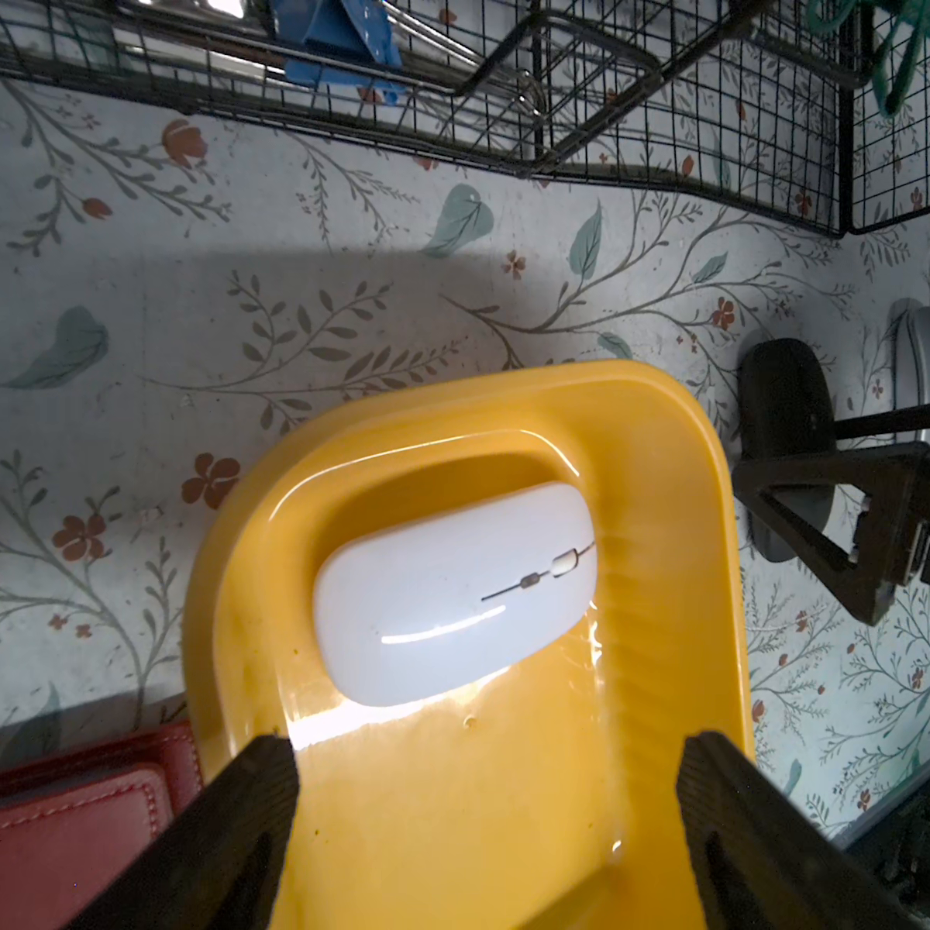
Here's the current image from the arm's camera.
how wide the white mouse at (447, 595) is in centimeters? Digits only. 5.6
Where along the depth axis is the white mouse at (447, 595), counting from the camera in centimeters? Digits only. 16.7
Need the white mouse at (447, 595)'s length. Give it in centimeters. Digits only. 10.5
